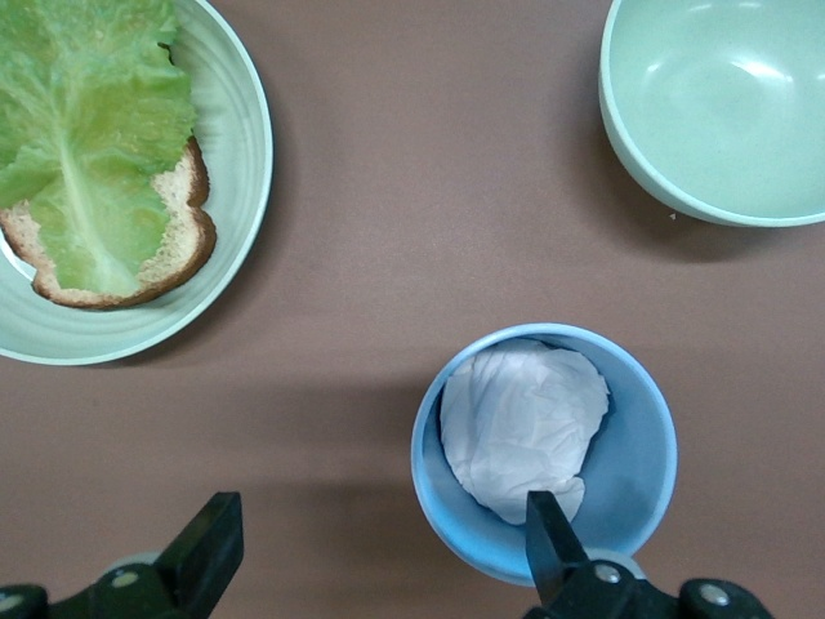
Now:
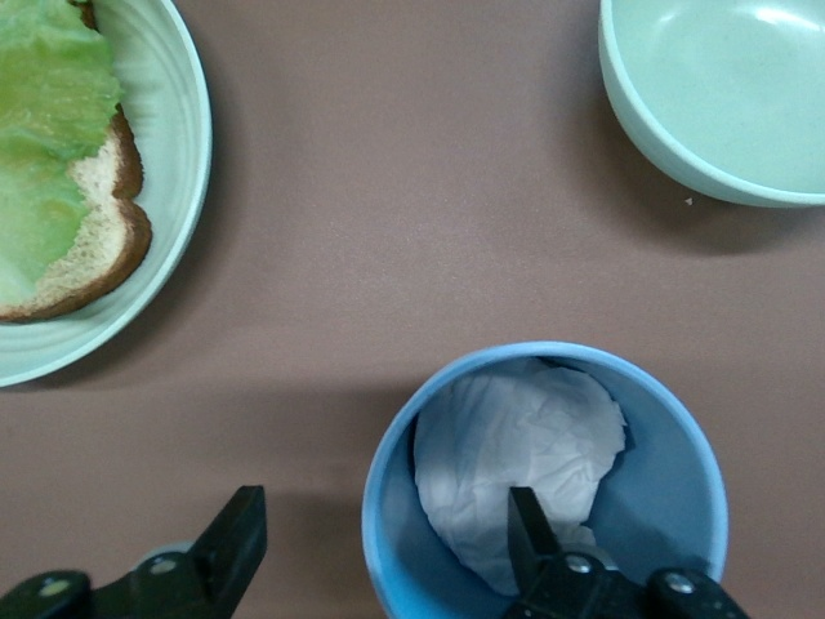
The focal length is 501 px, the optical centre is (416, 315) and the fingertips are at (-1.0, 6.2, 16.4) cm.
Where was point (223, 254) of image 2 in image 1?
[277, 254]
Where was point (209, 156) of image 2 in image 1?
[271, 172]
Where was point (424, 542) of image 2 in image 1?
[450, 487]
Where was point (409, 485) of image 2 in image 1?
[438, 445]
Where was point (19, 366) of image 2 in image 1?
[106, 347]
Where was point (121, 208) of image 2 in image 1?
[195, 215]
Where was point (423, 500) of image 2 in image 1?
[448, 455]
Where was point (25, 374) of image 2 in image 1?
[110, 355]
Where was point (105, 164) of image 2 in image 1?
[180, 177]
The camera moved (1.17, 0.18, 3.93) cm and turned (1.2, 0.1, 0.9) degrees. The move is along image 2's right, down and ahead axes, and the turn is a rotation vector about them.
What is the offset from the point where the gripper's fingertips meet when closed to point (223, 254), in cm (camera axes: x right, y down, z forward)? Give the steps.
Same point in image 1: (277, 254)
Lens distortion: small
Without the rotation = (277, 254) rotated by (-1.2, -0.1, -0.9) degrees = (276, 267)
Disparity in x = 276 - 223 = 53 px
Pixels from centre = 276 - 416 = -140 px
Depth = (focal length × move right - pixels from centre × move ahead) / disparity = (501 × 1.17 - (-140) × 3.93) / 53 = (586.17 - (-550.2)) / 53 = 1136.37 / 53 = 21.4 cm
Right of the camera = (x - centre x) × depth / focal length = (223 - 416) × 21.4 / 501 = -8.2 cm
Down from the camera = (y - centre y) × depth / focal length = (254 - 315) × 21.4 / 501 = -2.6 cm
From the fingertips = (right, down, depth) - fingertips = (-8.2, -2.6, 21.4) - (-1.0, 6.2, 16.4) = (-7.2, -8.8, 5.0) cm
Between the fingers? no
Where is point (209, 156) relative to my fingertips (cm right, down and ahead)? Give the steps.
Same point in image 1: (271, 172)
Lens distortion: small
Without the rotation = (271, 172) rotated by (-1.2, -0.1, -0.9) degrees = (269, 185)
Disparity in x = 269 - 209 = 60 px
Pixels from centre = 269 - 416 = -147 px
Depth = (focal length × move right - pixels from centre × move ahead) / disparity = (501 × 1.17 - (-147) × 3.93) / 60 = (586.17 - (-577.71)) / 60 = 1163.88 / 60 = 19.4 cm
Right of the camera = (x - centre x) × depth / focal length = (209 - 416) × 19.4 / 501 = -8.0 cm
Down from the camera = (y - centre y) × depth / focal length = (156 - 315) × 19.4 / 501 = -6.2 cm
From the fingertips = (right, down, depth) - fingertips = (-8.0, -6.2, 19.4) - (-1.0, 6.2, 16.4) = (-7.0, -12.4, 3.0) cm
Between the fingers? no
